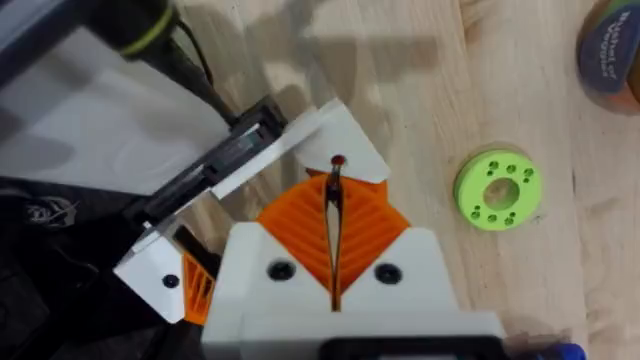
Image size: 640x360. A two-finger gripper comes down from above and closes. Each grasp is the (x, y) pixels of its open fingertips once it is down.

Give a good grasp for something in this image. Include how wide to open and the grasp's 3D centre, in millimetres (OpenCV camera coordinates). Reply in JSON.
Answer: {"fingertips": [[493, 188], [528, 148]], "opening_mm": 53, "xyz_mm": [196, -6, 386]}

